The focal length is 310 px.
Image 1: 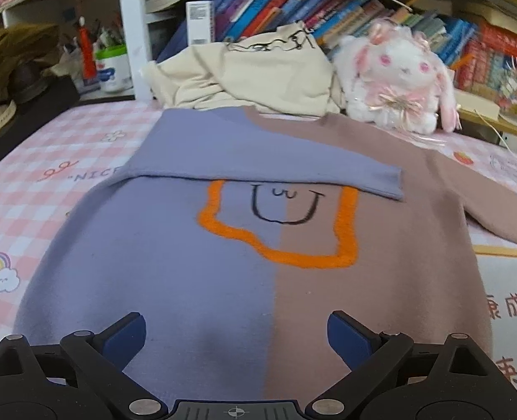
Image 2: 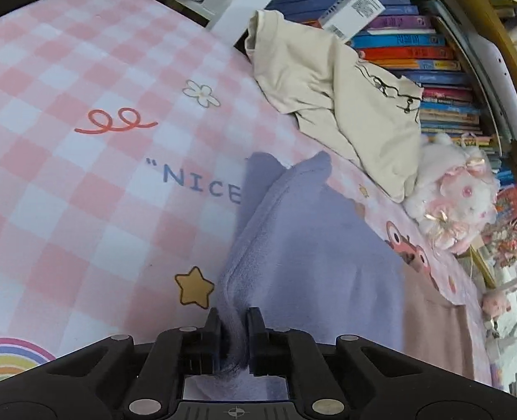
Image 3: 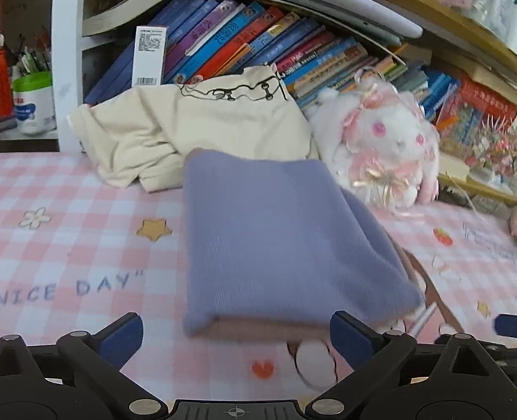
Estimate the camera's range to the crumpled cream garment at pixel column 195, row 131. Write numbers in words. thirty-eight centimetres
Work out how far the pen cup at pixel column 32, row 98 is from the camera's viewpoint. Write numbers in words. thirty-nine centimetres
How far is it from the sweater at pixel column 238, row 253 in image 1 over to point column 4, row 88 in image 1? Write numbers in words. fifty-seven centimetres
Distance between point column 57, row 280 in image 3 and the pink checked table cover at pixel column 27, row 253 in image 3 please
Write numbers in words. five centimetres
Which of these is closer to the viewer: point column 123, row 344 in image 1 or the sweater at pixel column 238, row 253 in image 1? point column 123, row 344 in image 1
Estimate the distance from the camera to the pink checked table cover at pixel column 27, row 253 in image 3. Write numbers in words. twenty-four centimetres
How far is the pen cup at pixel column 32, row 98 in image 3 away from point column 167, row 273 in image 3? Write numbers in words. forty centimetres
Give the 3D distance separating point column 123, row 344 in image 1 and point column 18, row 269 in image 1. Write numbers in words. twenty-one centimetres
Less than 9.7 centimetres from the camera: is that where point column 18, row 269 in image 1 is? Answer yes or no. no
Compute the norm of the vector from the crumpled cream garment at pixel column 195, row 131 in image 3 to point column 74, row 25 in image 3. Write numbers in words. twenty-two centimetres
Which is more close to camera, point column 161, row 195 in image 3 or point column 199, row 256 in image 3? point column 199, row 256 in image 3
